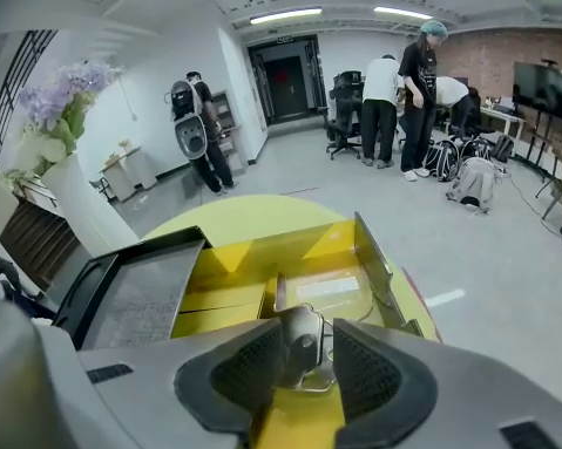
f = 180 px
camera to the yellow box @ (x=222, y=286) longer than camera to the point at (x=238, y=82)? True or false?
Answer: false
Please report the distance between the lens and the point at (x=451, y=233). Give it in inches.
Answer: 37.2 inches
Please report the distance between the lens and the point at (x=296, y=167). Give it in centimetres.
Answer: 255.3 centimetres
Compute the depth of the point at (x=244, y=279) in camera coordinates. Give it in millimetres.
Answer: 209 millimetres
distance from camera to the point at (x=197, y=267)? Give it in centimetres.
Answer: 21.3 centimetres
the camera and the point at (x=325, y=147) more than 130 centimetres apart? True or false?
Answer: true
